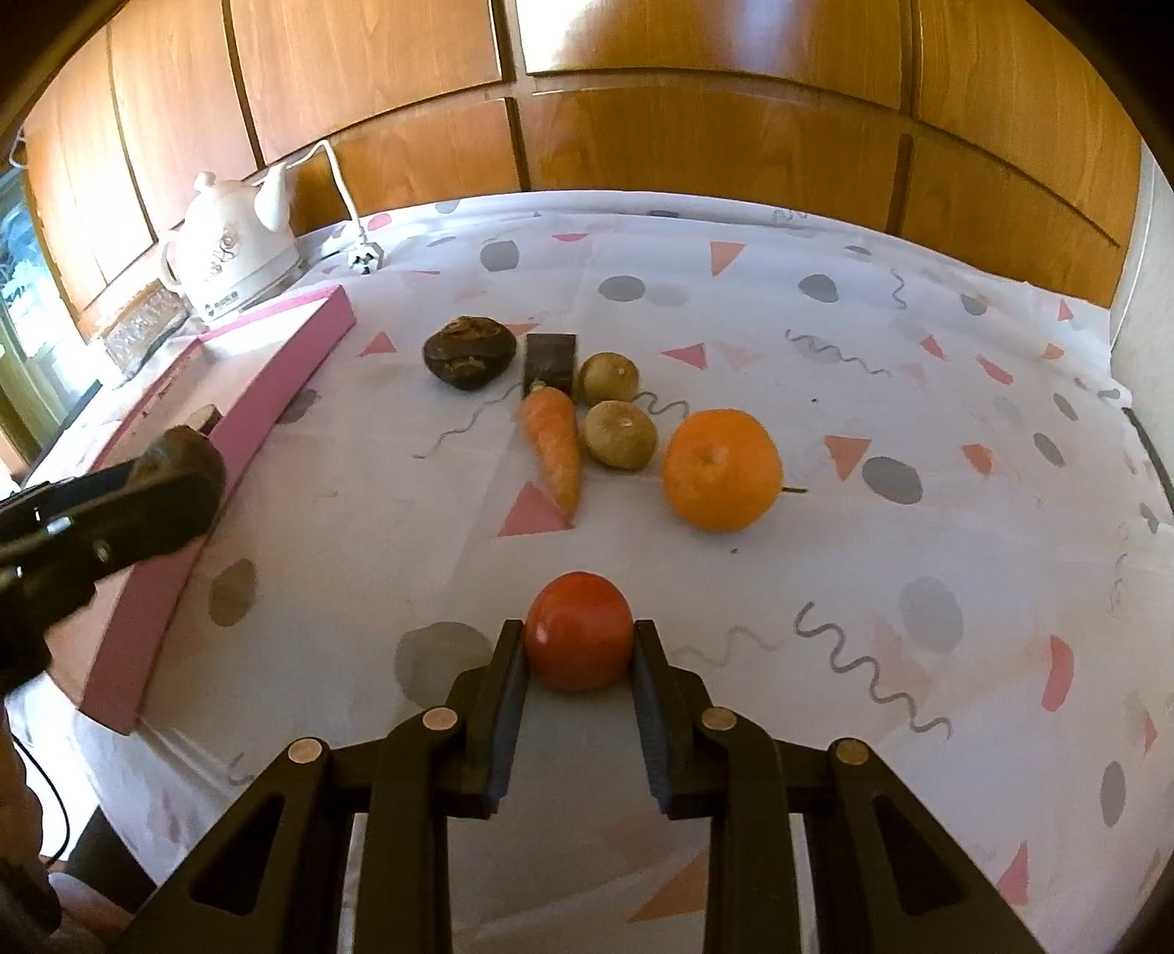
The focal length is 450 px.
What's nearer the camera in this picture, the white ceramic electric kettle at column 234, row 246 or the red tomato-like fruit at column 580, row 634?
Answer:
The red tomato-like fruit, by the look of it.
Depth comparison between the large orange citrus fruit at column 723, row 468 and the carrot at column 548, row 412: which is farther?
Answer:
The carrot is further.
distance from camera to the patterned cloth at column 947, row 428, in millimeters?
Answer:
175 mm or so.
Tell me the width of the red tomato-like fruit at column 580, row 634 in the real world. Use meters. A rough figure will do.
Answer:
Probably around 0.03 m.
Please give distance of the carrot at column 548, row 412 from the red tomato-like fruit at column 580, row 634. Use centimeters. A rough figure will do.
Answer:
Just about 9 cm.
